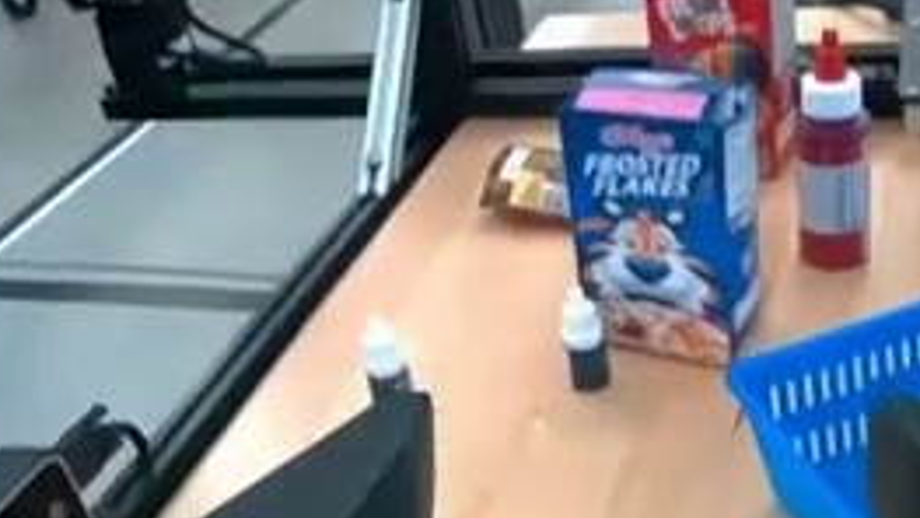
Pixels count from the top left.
For grasp planning: is the width of the cereal box at (659, 124) less than 10 cm?
(a) No (b) Yes
Answer: b
Does the cereal box at (659, 124) need to be pushed right or left to be horizontally centred in the photo?
(a) left (b) right
Answer: a
